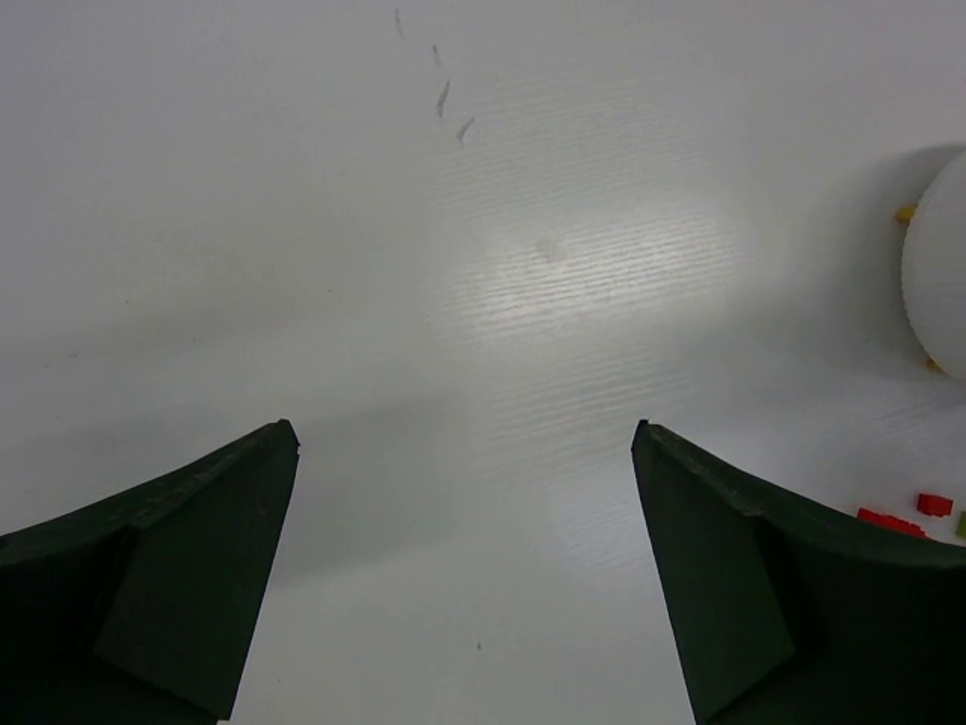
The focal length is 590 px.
Operator: Tell me whether the red lego brick at pixel [930, 505] is left or right of the end effector.
Robot: Right
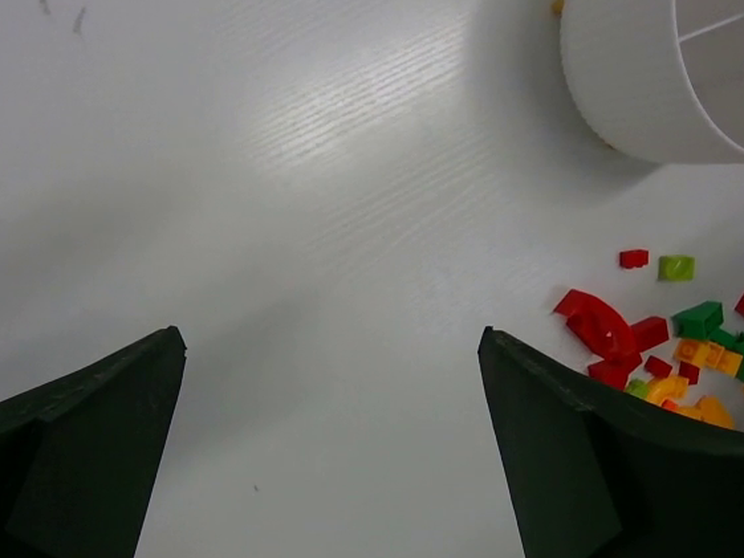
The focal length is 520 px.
Operator: Tell me whether the small green brick at pixel [675, 268] is left or right of the end effector.
Robot: Right
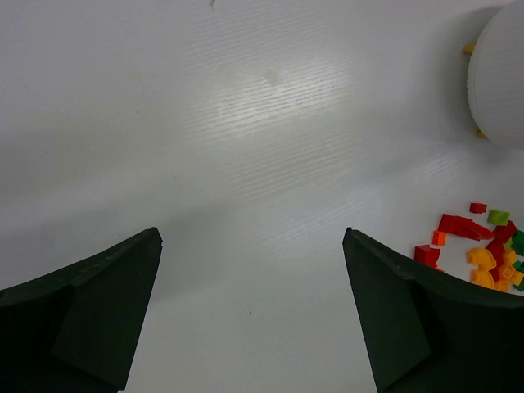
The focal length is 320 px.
Operator: Tell me whether the small green brick at pixel [499, 217] is left or right of the end effector.
Robot: Right
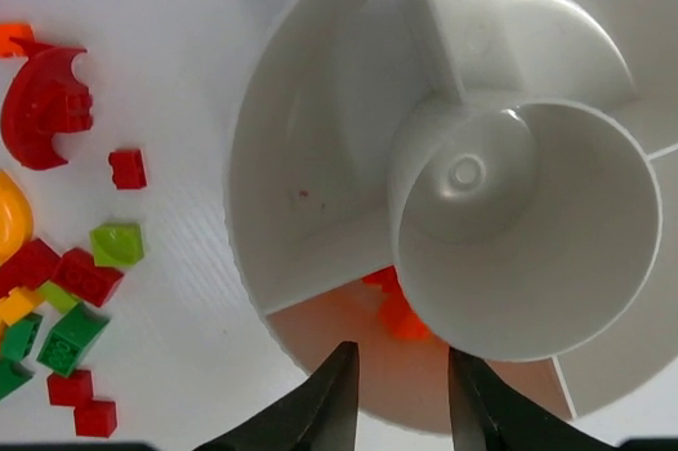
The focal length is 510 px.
Operator: Tell me whether the red lego brick at pixel [92, 284] is left or right of the end effector.
Robot: Left
